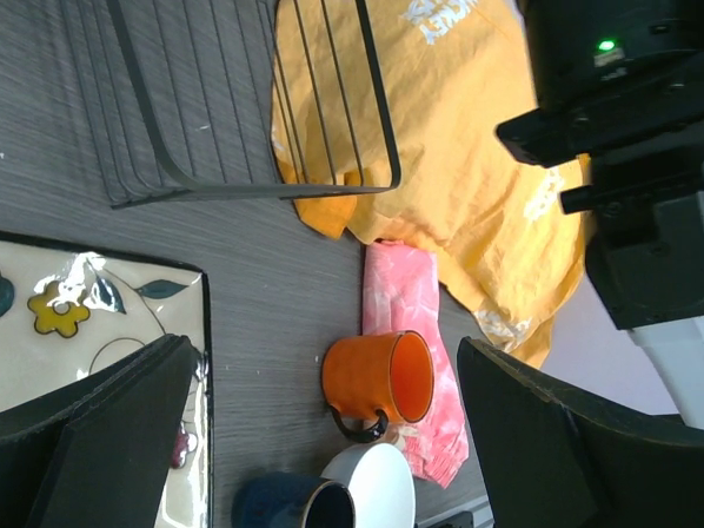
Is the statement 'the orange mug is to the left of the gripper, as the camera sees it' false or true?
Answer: False
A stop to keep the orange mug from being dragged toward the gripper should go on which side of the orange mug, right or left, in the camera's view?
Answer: Left
